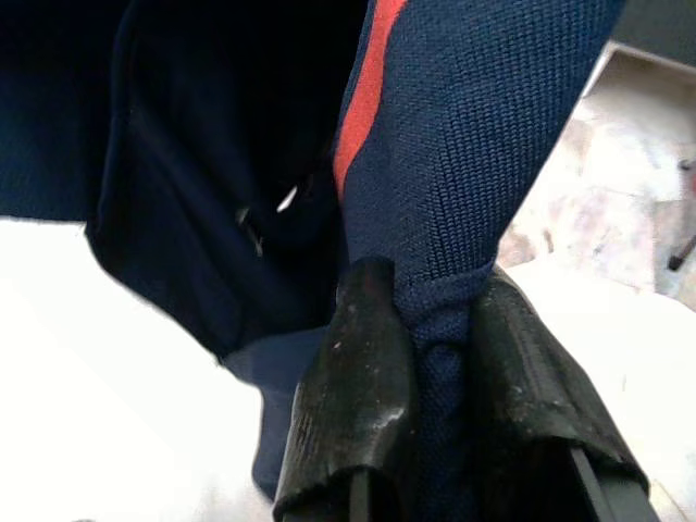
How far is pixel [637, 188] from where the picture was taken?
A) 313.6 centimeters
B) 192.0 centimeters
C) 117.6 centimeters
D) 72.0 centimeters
C)
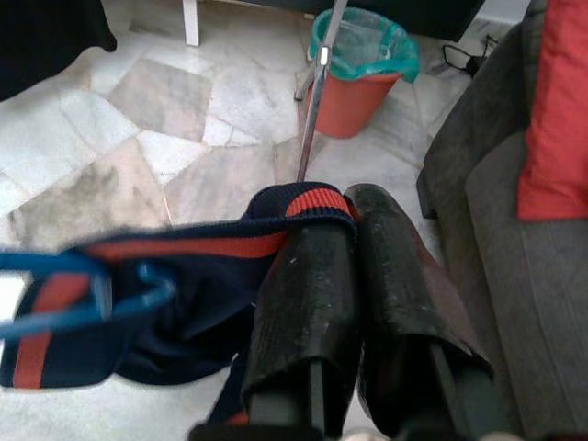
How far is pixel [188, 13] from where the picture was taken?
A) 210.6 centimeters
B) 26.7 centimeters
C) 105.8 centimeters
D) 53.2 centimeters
C)
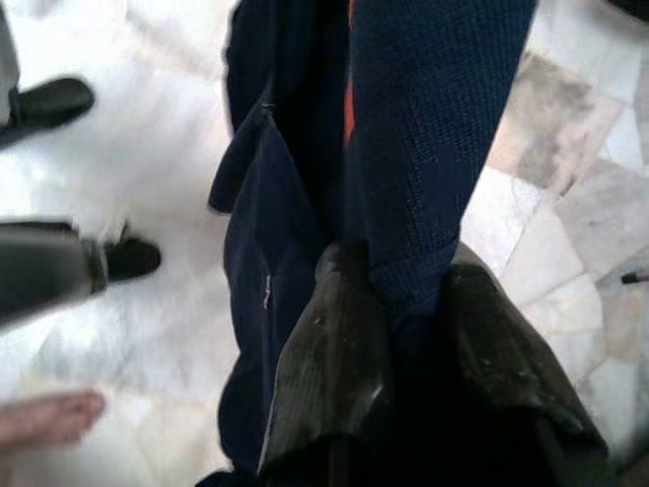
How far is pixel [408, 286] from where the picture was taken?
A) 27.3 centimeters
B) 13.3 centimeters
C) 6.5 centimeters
C)
